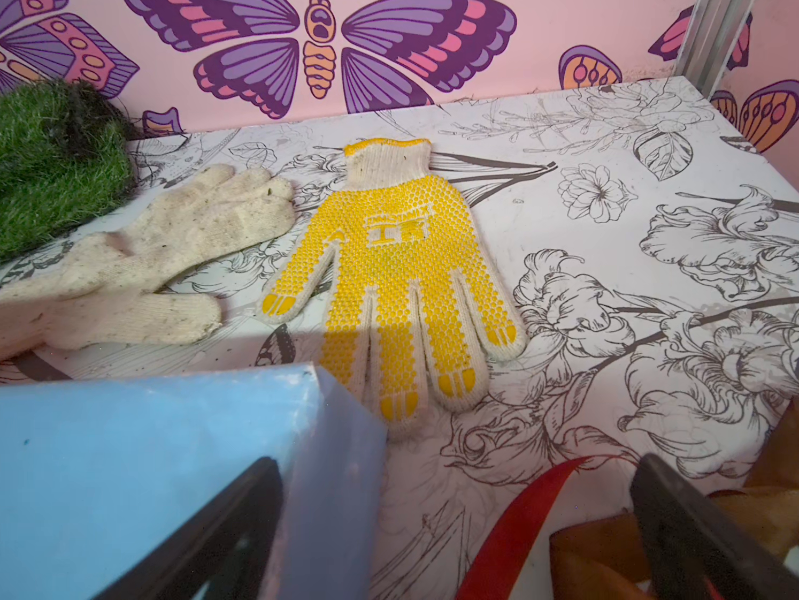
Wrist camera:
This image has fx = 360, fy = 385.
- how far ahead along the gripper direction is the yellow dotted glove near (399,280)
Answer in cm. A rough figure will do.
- Approximately 14 centimetres.
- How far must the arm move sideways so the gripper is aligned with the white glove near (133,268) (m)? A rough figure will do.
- 0.23 metres to the left.
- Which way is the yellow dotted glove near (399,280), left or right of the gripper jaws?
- Left.
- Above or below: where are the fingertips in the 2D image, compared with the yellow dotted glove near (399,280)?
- Below.
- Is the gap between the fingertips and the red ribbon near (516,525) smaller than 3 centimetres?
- No.
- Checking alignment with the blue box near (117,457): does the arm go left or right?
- Left.
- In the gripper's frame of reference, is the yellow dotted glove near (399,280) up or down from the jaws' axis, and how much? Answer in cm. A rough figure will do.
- 2 centimetres down.
